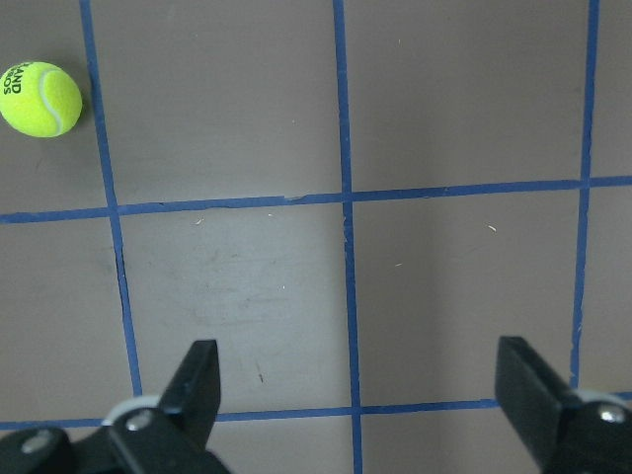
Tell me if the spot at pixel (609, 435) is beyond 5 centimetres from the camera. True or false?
True.

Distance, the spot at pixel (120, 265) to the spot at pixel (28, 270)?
Approx. 9.7 centimetres.

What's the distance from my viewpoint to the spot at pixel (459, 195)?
Approx. 46.2 centimetres.

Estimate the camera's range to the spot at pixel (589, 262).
Approx. 47.5 centimetres.

